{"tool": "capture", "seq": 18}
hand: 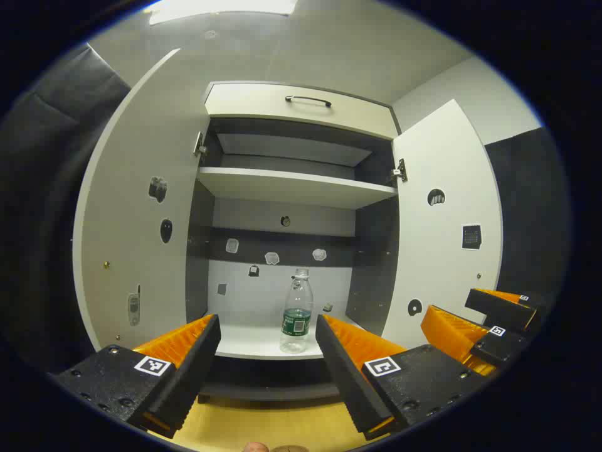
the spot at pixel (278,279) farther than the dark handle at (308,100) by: 0.21 meters
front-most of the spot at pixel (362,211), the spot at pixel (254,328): The spot at pixel (254,328)
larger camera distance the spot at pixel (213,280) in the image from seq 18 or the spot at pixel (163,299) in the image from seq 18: The spot at pixel (213,280) in the image from seq 18
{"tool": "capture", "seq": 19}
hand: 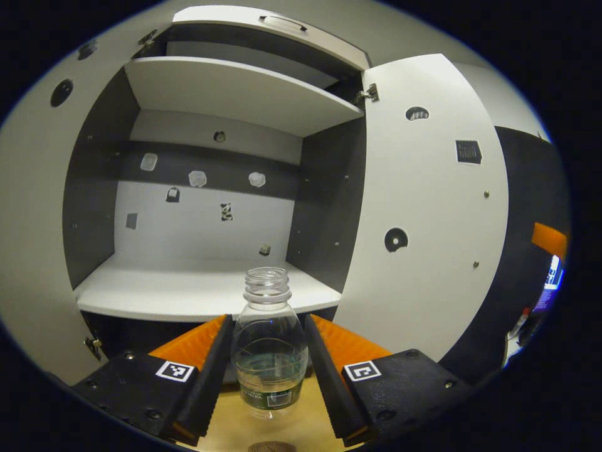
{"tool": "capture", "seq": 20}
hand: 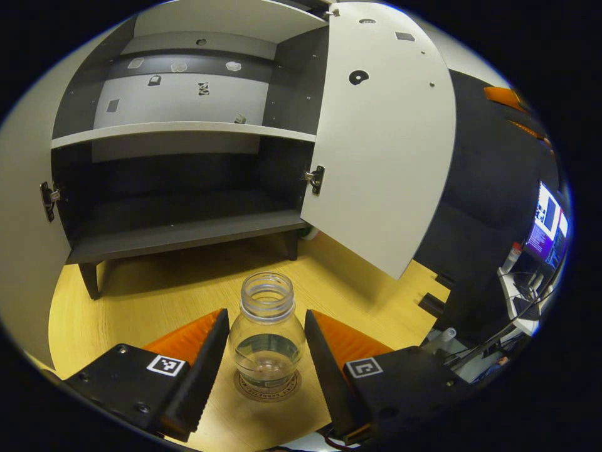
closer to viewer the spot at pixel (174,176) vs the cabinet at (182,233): The cabinet at (182,233)
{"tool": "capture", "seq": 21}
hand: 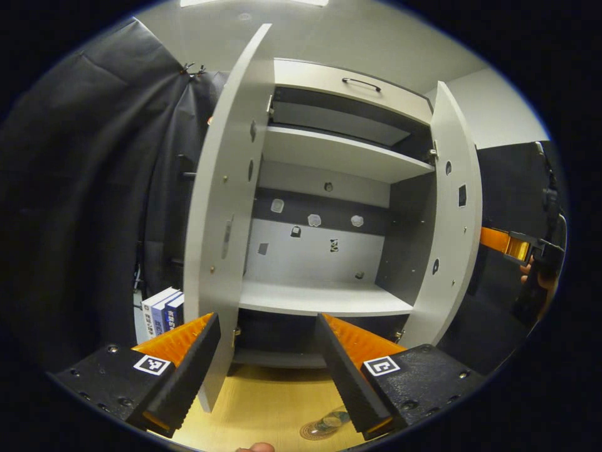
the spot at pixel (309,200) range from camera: 0.67 meters
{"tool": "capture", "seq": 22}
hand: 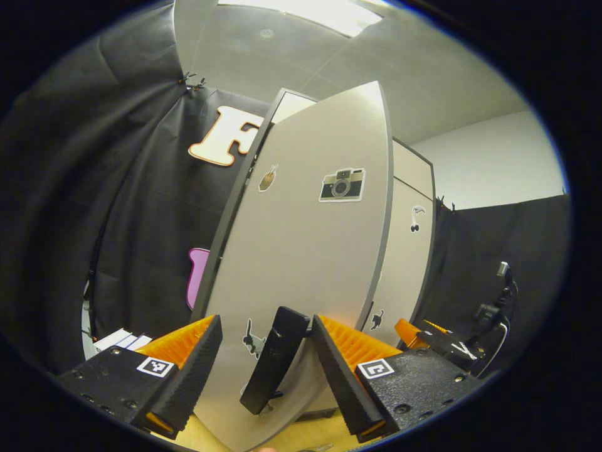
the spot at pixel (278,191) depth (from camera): 0.25 meters
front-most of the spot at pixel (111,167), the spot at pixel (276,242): The spot at pixel (276,242)
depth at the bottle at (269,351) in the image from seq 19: 0.11 meters
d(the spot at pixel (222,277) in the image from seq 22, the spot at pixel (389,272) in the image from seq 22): 0.35 meters
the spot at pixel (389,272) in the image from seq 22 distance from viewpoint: 0.41 meters
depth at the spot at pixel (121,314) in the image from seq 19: 0.15 meters
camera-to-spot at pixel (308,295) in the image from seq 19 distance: 0.34 meters
